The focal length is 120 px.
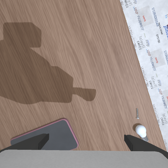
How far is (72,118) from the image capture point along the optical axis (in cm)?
27.2

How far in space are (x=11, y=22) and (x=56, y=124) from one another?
0.231 m

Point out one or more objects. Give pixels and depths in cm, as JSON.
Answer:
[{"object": "bulb", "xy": [141, 132], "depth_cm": 22.9}, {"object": "bolt", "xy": [137, 115], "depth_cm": 24.2}, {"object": "phone", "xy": [57, 135], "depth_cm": 27.6}]

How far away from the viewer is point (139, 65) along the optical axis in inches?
9.07

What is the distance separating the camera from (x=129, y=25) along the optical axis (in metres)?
1.040

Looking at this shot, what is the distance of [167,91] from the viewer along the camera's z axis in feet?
3.492

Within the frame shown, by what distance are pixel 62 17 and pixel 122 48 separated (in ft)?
0.431

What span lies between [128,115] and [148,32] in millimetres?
1035

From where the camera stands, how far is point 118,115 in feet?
0.829

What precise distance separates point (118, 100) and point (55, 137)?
0.161 metres

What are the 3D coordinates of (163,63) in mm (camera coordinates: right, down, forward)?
(702, -178, 1037)

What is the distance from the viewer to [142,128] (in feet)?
0.759

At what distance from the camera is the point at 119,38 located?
230mm

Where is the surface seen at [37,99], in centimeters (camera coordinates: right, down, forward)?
(-10.3, 3.4, 27.9)

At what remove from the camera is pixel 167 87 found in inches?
41.71
